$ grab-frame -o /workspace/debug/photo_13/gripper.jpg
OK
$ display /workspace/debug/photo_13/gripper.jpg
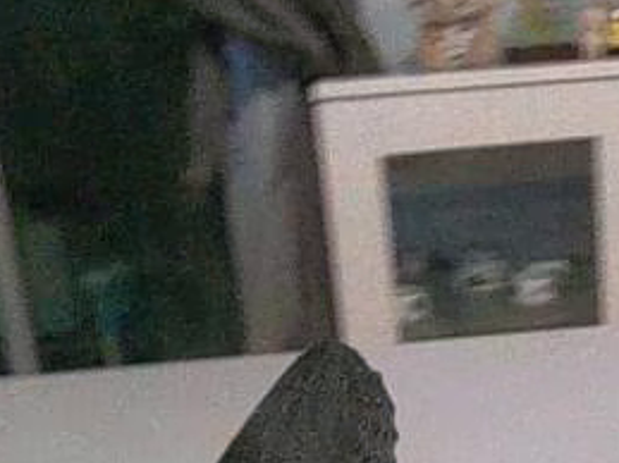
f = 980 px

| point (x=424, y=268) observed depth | 111 centimetres |
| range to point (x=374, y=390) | 10 centimetres |
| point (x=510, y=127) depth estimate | 103 centimetres |
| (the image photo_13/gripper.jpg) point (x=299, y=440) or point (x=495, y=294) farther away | point (x=495, y=294) |
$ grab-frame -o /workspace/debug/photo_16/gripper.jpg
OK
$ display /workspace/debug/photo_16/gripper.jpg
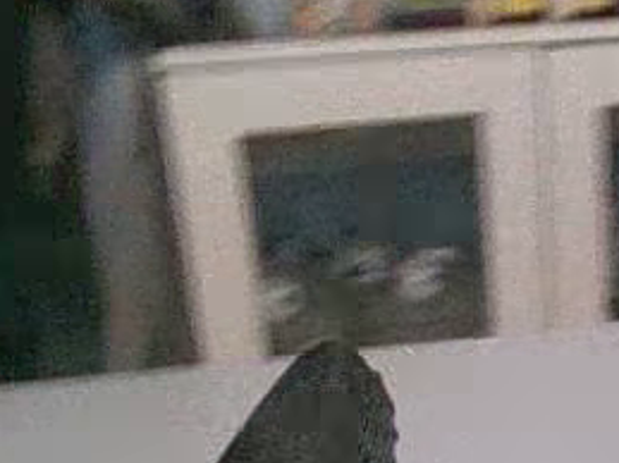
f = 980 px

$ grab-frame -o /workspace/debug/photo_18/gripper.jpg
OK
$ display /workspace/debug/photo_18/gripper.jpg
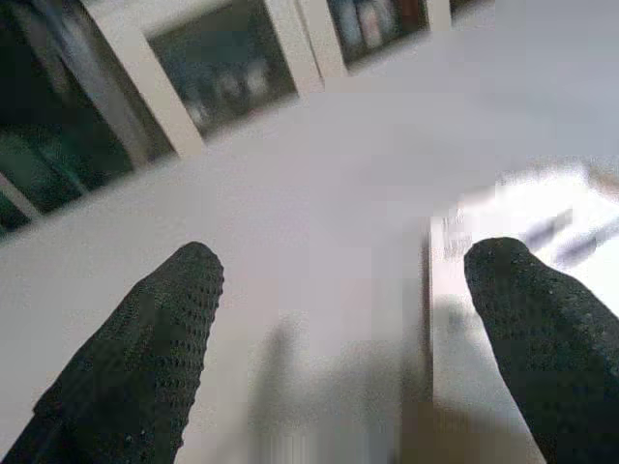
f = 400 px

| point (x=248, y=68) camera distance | 87 centimetres |
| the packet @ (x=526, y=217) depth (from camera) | 17 centimetres |
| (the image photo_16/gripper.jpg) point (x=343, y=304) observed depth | 105 centimetres |
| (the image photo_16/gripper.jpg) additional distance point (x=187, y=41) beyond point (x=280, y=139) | 27 centimetres |
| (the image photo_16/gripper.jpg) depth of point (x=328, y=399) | 9 centimetres |
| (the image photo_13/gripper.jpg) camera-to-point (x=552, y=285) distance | 111 centimetres |
